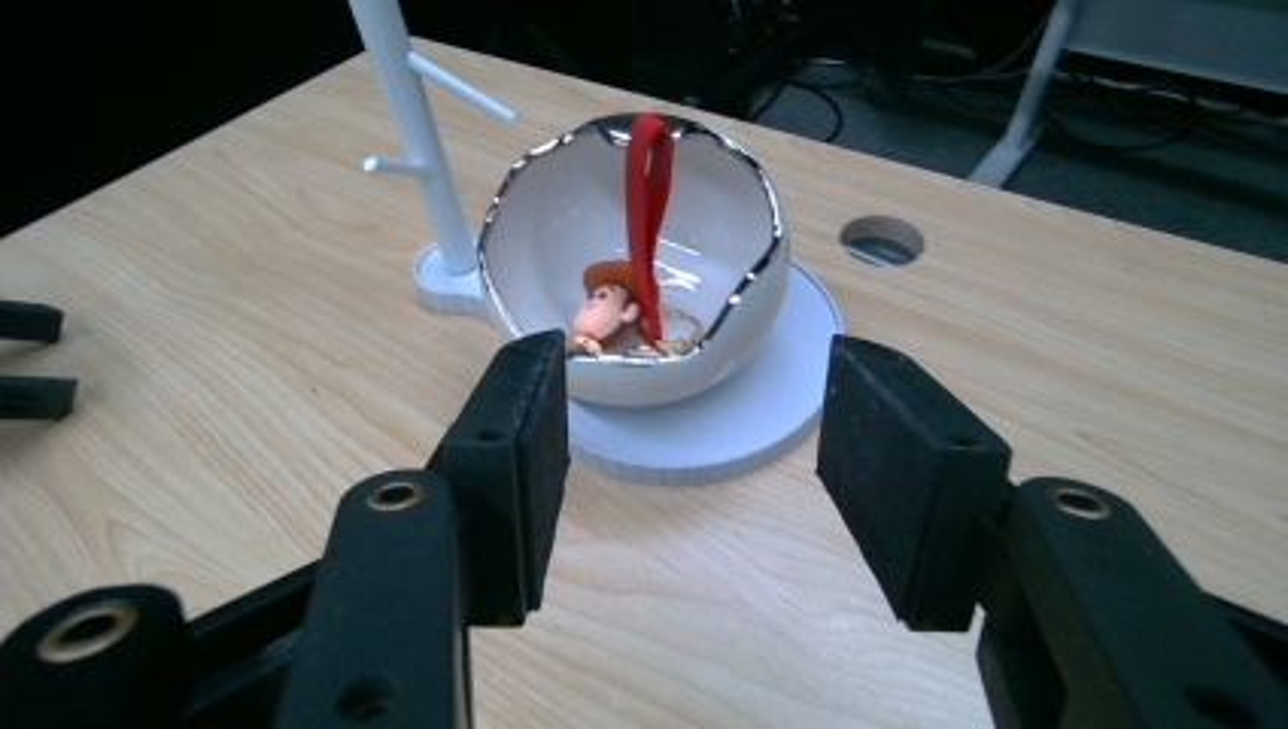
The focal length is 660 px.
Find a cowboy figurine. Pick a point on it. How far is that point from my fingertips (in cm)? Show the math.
Where the fingertips would meet: pixel (695, 402), depth ~ 11.2 cm
Cowboy figurine: pixel (606, 314), depth ~ 30.6 cm
Ahead = object depth - fingertip depth = 30.6 - 11.2 = 19.4 cm
Right of the fingertips ~ -2.6 cm
Down from the fingertips ~ -2.9 cm
Straight-line distance = sqrt(ahead**2 + right**2 + down**2) = sqrt(19.4**2 + (-2.6)**2 + (-2.9)**2) = 19.8 cm
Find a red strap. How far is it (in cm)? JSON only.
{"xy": [651, 150], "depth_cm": 26.1}
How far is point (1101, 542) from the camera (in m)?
0.06
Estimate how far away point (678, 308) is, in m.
0.34
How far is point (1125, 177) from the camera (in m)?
1.49
